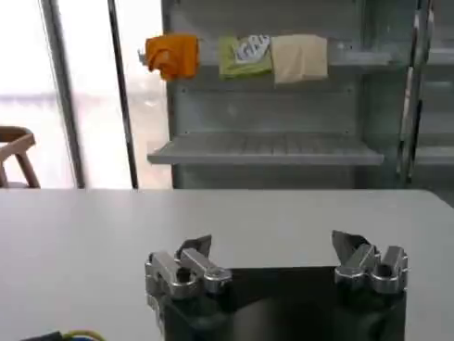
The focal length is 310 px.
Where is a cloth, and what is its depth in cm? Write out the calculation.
Position in the image: (298, 50)
Edges: (272, 60), (326, 56)
Span in pixels = √((326 - 272)² + (60 - 56)²) = 54 px
Physical span ≈ 19.0 cm
Depth = focal length × physical span / span in pixels = 310 × 19.0 / 54 = 109.1 cm
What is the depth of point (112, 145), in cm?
182.1
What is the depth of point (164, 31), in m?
1.433
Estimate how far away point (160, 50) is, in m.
1.063
